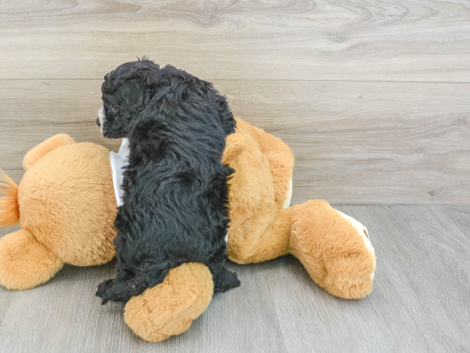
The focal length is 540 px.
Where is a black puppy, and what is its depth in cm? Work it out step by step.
Location: (167, 175)
Edges: (162, 280), (164, 69)
Span in the image = sqrt((164 - 162)**2 + (280 - 69)**2) = 211 px
Actual span ~ 22.9 cm
Depth = focal length * actual span / span in the image = 540 * 22.9 / 211 = 58.6 cm
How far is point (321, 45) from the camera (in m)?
0.755
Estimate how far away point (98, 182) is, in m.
0.658
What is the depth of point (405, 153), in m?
0.833
